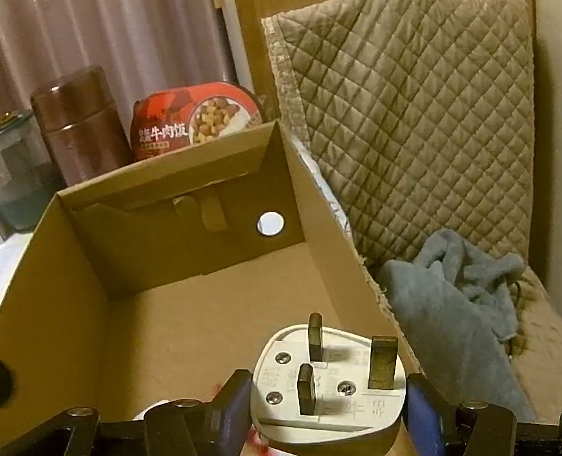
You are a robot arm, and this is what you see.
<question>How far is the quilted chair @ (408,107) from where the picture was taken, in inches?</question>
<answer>about 26.8 inches</answer>
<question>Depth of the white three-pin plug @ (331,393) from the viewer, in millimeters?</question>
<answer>about 127 millimeters</answer>
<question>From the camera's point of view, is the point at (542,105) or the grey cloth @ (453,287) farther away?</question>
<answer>the point at (542,105)</answer>
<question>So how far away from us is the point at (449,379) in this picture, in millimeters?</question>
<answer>about 572 millimeters</answer>
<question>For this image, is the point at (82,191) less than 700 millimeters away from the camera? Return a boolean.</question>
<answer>true</answer>
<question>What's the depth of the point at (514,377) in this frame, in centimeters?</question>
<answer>about 56.4 centimeters</answer>
